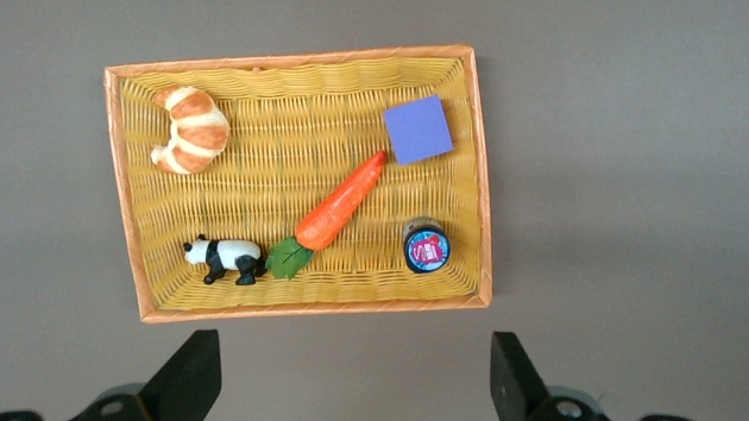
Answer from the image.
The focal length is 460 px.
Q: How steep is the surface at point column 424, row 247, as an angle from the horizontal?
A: 4 deg.
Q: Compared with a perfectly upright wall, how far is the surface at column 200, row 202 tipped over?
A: 87 deg.
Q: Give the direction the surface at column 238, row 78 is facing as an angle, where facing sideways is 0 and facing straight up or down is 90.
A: 28 deg.
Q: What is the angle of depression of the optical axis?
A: 81 deg.
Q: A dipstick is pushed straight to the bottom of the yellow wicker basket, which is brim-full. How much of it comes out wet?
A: 6 centimeters.
